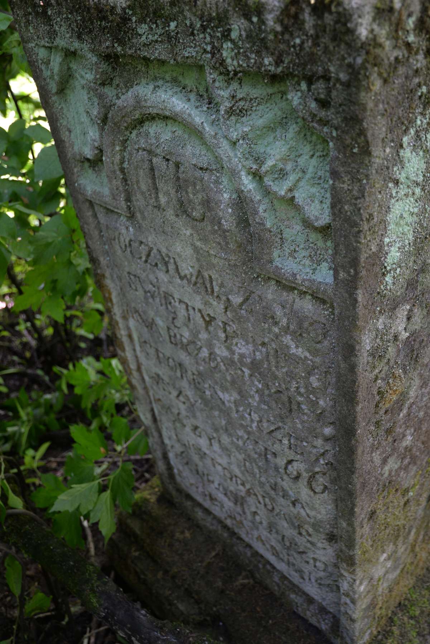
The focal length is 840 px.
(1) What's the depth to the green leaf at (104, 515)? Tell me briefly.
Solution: 1.19 m from the camera.
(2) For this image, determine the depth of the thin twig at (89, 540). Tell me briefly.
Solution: The camera is 1.45 m from the thin twig at (89, 540).
